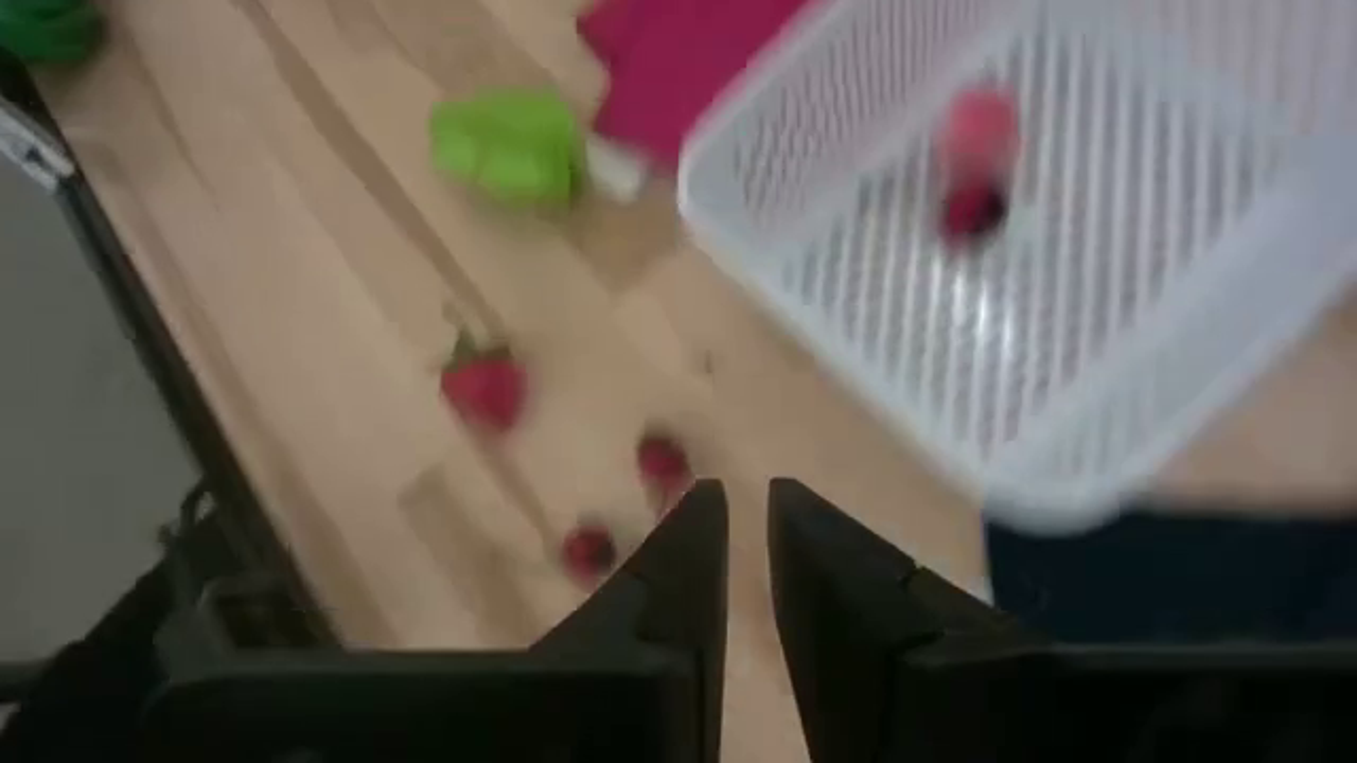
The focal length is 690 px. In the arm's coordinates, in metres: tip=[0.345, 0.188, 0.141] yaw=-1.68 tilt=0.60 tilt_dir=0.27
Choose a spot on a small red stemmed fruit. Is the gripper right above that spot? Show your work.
Small red stemmed fruit: at (482, 380)
Spot straight below the gripper: (811, 512)
Offset right in the picture: about -0.129 m
Offset up in the picture: about 0.052 m
Picture right, in the arm's axes = (cos(yaw), sin(yaw)) = (cos(-1.68), sin(-1.68)) = (-0.109, -0.994)
Picture up, in the arm's axes = (-sin(yaw), cos(yaw)) = (0.994, -0.109)
Move = offset right * picture right + offset up * picture up = -0.129 * (-0.109, -0.994) + 0.052 * (0.994, -0.109) = (0.066, 0.123) m
Target = tip + move = (0.345, 0.188) + (0.066, 0.123) = (0.411, 0.311) m
Distance to move = sqrt(0.066^2 + 0.123^2) = 0.140 m
Lined up (within 0.02 m)? 0.140 >= 0.02, so no
